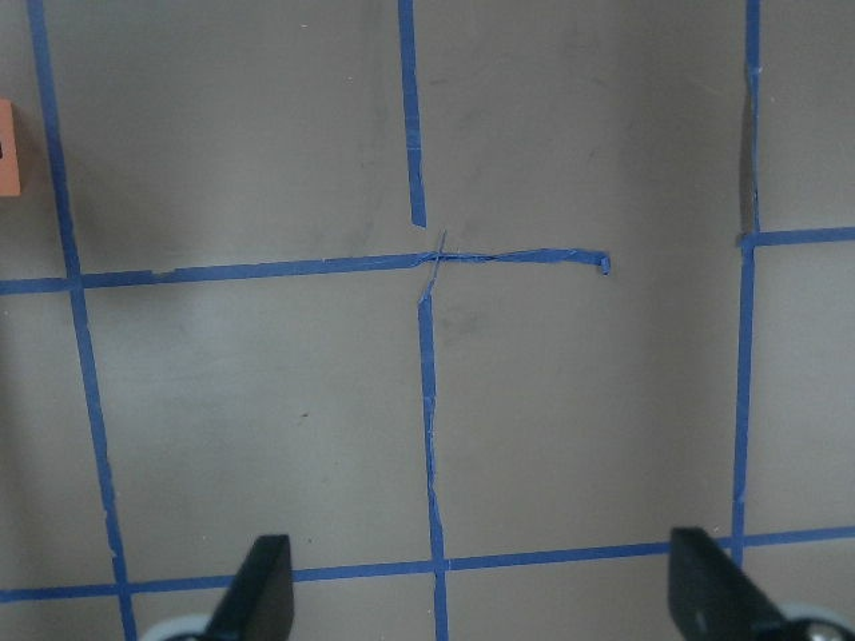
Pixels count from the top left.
Prompt: How far left or right of the fingertips is the orange block (millimetres)? Answer in JSON. Positive means right.
Response: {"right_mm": -295}

Prompt: Please tell me how far I should go up or down in the gripper's frame to center on the orange block. Use millimetres. Answer in JSON. Positive means down.
Response: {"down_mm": -128}

Prompt: fingertips to the orange block, forward component along the gripper's axis only (millimetres)? Answer in JSON.
Response: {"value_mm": 266}

